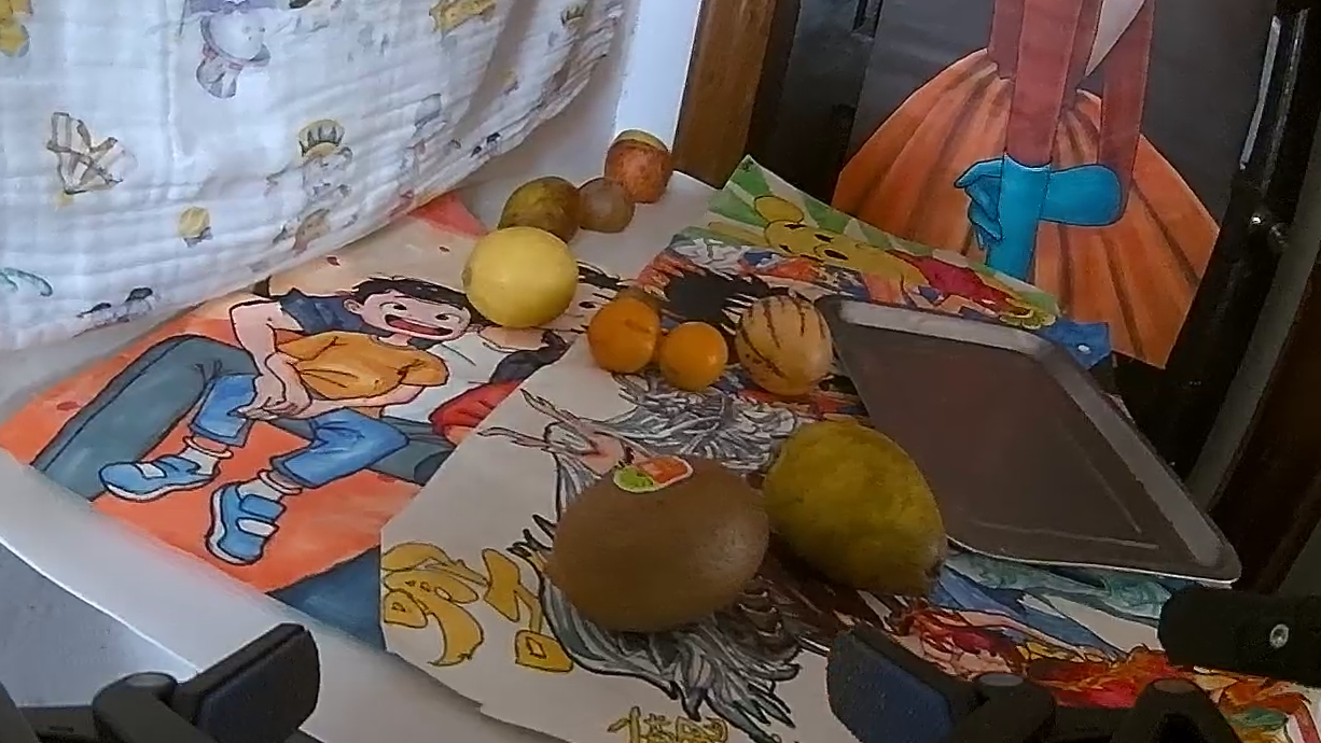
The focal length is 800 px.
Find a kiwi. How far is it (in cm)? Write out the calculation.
Position in the image: (648, 558)
Opposite edges: (553, 550), (767, 541)
Size in pixels = sqrt((767 - 553)^2 + (550 - 541)^2) = 214 px
True size ≈ 6.2 cm
Depth = focal length * true size / size in pixels = 800 * 6.2 / 214 = 23.2 cm
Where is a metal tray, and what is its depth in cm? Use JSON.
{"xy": [1037, 471], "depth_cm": 38.2}
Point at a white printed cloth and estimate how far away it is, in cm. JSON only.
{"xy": [102, 9], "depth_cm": 20.7}
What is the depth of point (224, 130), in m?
0.279
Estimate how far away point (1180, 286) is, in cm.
91.0
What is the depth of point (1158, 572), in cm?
30.0
